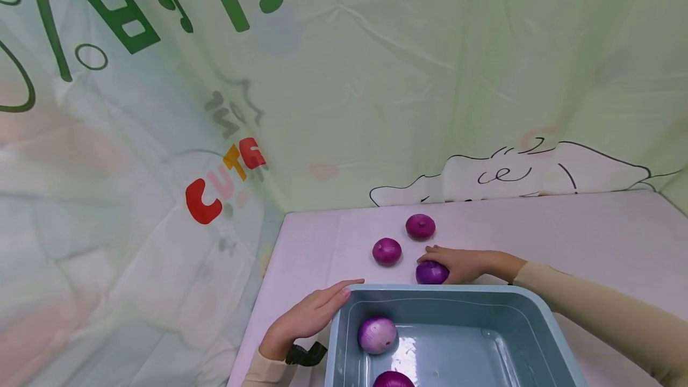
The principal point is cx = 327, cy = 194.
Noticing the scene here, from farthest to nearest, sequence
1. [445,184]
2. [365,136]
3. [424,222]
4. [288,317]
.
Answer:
[445,184], [424,222], [365,136], [288,317]

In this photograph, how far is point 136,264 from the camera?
396 millimetres

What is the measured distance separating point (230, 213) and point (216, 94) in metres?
0.302

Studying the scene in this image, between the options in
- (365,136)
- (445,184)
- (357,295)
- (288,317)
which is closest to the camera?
(288,317)

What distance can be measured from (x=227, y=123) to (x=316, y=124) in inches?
8.63

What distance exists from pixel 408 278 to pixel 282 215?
0.472 metres

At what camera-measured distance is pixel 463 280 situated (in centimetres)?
50.7

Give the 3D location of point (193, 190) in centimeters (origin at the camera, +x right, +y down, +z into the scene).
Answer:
(-27.3, -1.0, 52.2)

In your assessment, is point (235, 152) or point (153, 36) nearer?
point (153, 36)

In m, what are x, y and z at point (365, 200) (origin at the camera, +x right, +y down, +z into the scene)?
(0.120, 0.022, 0.818)

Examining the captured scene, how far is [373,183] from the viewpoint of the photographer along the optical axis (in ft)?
2.461

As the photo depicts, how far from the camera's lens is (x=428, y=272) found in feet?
1.870

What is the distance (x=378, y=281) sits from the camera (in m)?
0.635

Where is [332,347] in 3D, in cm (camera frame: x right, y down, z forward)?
(0.7, 26.7, 40.5)

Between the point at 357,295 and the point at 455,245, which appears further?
the point at 455,245

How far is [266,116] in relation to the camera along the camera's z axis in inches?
22.68

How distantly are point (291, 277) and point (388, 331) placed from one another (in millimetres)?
311

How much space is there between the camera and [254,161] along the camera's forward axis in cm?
71.5

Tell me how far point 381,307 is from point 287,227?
17.26 inches

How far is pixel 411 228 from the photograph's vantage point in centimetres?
68.3

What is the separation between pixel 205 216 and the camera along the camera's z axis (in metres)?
0.546

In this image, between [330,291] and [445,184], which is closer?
[330,291]

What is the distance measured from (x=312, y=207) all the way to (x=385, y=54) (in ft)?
1.867
